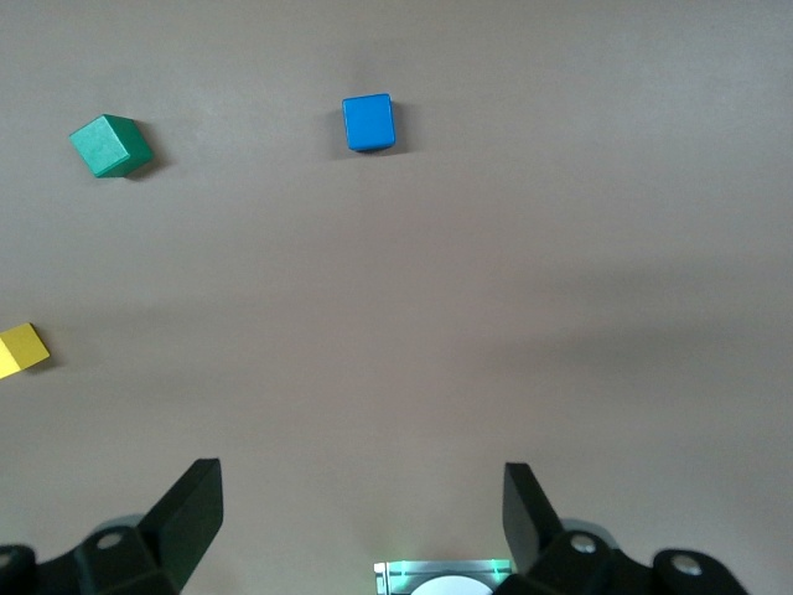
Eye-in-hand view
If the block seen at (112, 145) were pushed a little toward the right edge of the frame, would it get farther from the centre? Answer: no
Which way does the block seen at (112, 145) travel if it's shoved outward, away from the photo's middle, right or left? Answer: left
